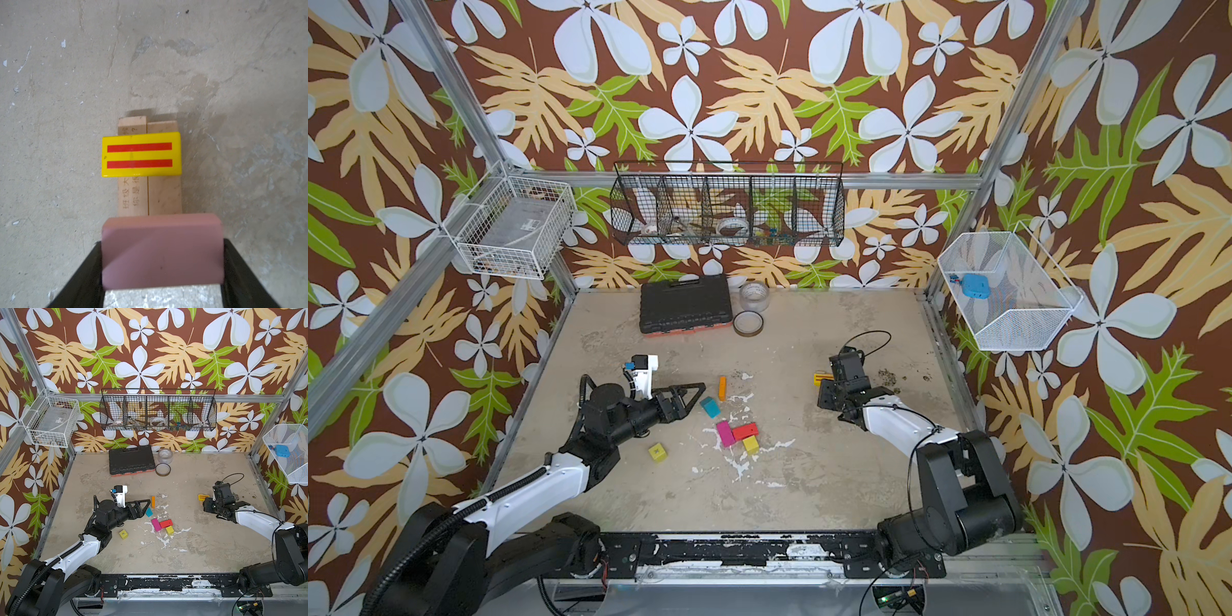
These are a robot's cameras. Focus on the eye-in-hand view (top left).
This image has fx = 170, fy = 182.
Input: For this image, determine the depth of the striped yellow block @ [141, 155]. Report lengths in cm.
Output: About 12.2 cm.
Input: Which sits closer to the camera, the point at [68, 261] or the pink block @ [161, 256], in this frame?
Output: Closer: the pink block @ [161, 256]
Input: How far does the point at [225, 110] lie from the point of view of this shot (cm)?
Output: That's 14.3 cm.
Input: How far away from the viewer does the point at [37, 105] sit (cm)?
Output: 18.0 cm from the camera.
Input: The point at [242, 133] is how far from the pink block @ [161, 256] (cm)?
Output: roughly 10.8 cm
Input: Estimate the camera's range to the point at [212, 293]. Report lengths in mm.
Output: It's 129 mm away.
